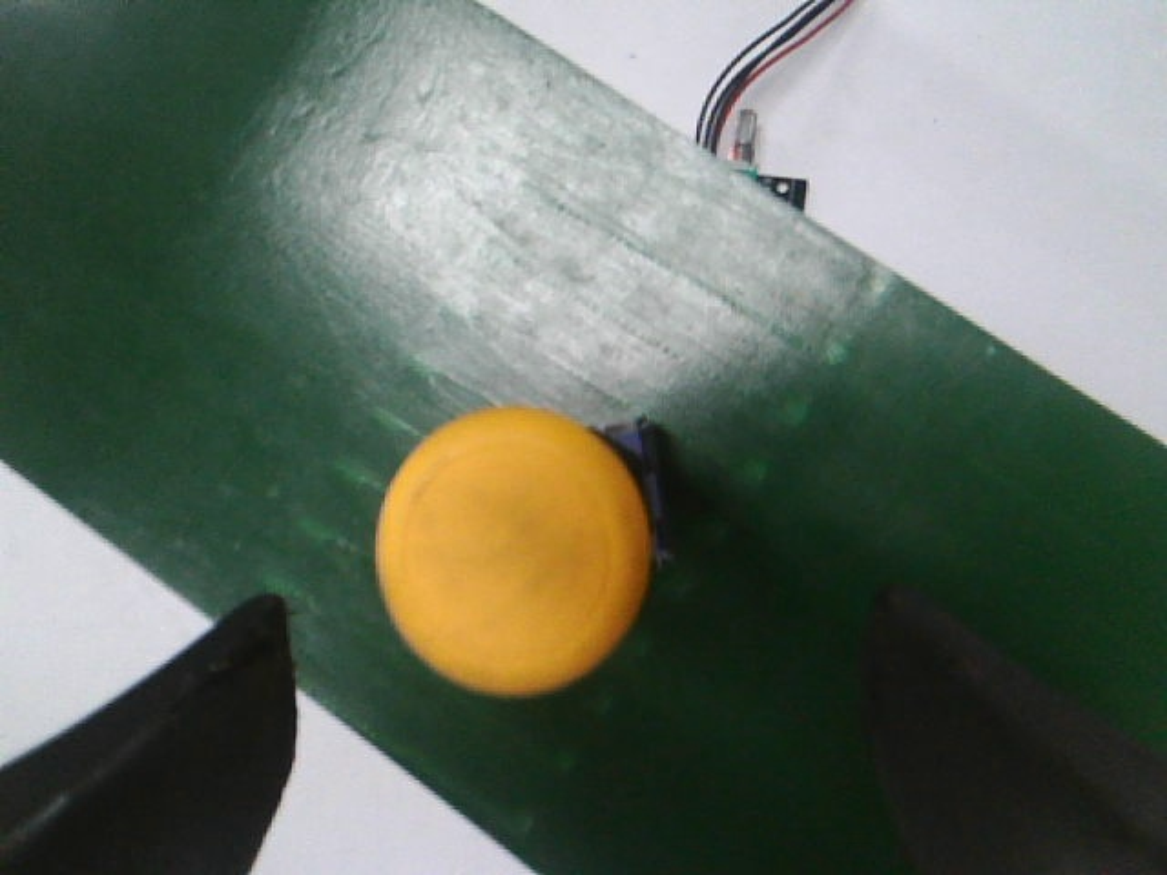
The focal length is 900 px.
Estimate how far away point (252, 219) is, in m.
0.204
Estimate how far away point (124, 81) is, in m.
0.209
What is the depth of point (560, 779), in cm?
19.4
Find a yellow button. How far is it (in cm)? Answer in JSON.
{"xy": [513, 529], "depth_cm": 11.6}
